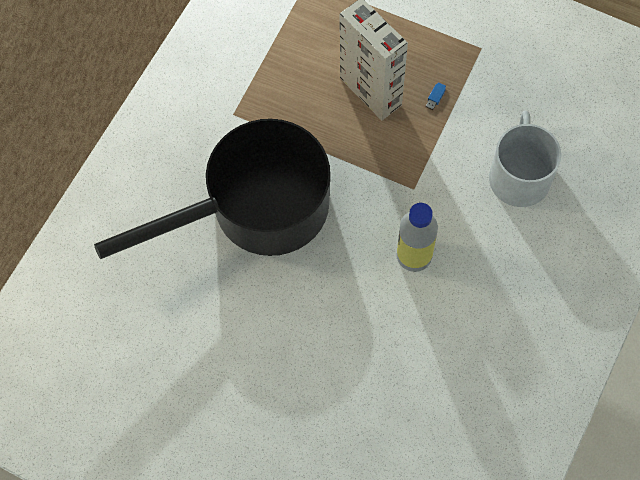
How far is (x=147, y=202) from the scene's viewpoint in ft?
5.440

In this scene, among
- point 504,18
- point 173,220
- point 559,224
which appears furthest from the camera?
point 504,18

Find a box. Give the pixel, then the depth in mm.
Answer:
(372, 58), 1571 mm

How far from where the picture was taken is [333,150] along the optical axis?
1683mm

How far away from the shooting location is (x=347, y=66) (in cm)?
166.8

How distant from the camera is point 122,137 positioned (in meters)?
1.698

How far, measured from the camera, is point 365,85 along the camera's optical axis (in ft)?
5.442

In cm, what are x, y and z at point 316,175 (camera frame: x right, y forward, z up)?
(-0.5, 166.4, 9.3)

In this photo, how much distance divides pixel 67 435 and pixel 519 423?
1.972ft

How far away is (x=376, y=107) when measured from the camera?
168.0cm

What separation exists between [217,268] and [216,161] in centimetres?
15.0

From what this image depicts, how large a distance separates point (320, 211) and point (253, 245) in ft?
0.348

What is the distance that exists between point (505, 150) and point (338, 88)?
0.266 meters

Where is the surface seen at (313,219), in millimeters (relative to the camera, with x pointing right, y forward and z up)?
(-9, 1565, 28)

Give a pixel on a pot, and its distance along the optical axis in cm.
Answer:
(254, 191), 165.7 cm

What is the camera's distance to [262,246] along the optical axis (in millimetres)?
1590

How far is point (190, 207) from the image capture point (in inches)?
60.86

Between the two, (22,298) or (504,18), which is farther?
(504,18)

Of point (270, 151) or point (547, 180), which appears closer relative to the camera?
point (547, 180)
